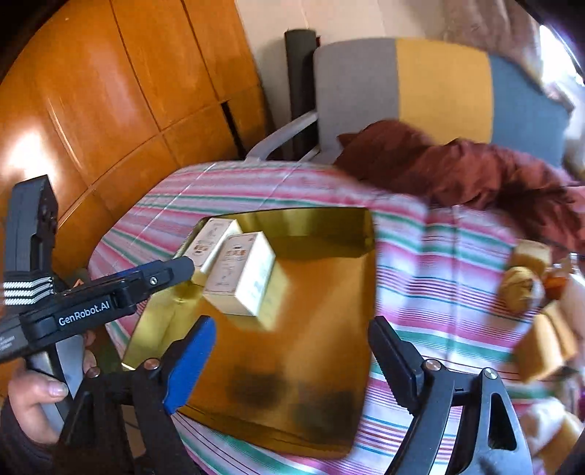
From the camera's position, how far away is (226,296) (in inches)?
9.29

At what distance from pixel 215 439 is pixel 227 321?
0.151 m

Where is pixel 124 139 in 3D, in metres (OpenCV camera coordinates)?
(-0.672, -0.470, 0.623)

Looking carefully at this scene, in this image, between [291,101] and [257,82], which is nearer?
[291,101]

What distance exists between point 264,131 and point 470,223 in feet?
4.328

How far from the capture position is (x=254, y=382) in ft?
0.697

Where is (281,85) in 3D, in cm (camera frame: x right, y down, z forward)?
(-5.9, -103.2, 107.2)

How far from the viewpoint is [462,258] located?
241 millimetres

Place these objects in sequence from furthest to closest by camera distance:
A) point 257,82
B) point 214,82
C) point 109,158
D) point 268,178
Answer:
point 257,82 → point 214,82 → point 109,158 → point 268,178

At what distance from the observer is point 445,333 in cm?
19.0

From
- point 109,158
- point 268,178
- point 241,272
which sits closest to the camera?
point 241,272

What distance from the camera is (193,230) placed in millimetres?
335

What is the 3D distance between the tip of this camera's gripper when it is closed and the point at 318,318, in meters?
0.125

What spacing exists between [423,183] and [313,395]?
12.72 inches

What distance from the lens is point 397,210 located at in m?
0.326

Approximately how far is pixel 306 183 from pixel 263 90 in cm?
116.9

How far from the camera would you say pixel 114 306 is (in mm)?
86

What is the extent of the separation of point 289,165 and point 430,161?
333 mm

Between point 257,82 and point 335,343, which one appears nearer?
point 335,343

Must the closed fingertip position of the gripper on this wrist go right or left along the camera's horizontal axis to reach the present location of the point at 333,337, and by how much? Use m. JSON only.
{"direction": "right", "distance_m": 0.044}

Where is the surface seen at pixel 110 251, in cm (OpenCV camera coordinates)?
(-51.8, -1.3, 49.2)

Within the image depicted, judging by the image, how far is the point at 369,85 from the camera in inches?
25.67

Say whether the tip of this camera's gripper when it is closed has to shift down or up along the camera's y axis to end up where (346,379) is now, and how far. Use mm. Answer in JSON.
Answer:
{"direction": "down", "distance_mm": 85}

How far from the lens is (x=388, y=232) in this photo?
11.84 inches

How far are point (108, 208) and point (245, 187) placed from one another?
654 millimetres

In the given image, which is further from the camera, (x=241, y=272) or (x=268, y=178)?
(x=268, y=178)

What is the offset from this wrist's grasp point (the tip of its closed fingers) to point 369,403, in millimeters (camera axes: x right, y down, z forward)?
(72, 102, 41)
